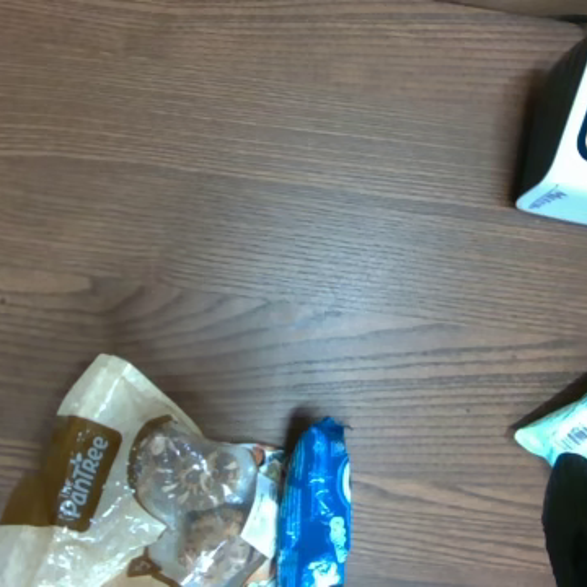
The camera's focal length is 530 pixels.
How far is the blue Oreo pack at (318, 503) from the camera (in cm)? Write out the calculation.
Physical span ≈ 4.6 cm
Opposite edges: (281, 503), (349, 503)
Apparent span = 349 - 281 = 68 px
Distance from the camera = focal length · physical span / apparent span = 530 · 4.6 / 68 = 35.9 cm
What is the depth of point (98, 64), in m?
0.40
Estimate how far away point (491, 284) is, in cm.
40.9
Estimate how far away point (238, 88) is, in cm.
40.7
